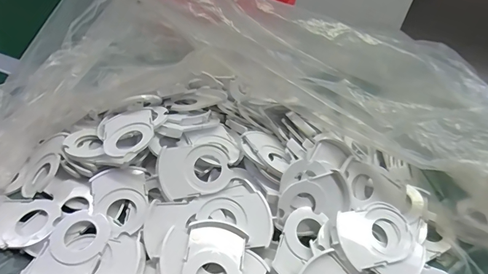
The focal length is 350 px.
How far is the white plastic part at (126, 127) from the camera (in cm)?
38.8
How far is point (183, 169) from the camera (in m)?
0.372
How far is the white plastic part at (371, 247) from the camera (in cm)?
34.9
